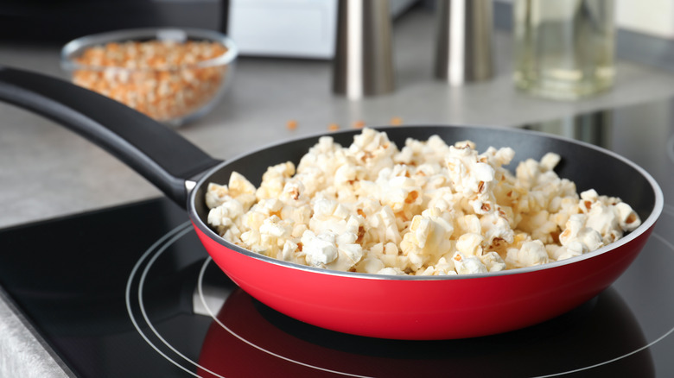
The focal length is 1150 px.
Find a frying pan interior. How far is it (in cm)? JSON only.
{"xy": [523, 143], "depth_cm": 61.1}
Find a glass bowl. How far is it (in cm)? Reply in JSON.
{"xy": [155, 69], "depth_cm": 84.8}
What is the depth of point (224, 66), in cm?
89.1
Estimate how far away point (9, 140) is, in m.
0.873
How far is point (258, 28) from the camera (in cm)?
103.5
